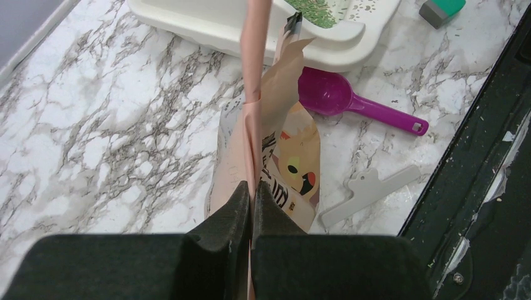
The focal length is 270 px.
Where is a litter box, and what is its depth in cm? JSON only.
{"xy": [205, 21], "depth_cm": 37.7}
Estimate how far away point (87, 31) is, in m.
0.511
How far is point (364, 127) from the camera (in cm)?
39.8
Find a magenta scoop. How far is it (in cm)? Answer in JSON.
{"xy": [327, 96], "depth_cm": 40.0}
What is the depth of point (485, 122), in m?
0.379
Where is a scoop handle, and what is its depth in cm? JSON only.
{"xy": [406, 122], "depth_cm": 36.5}
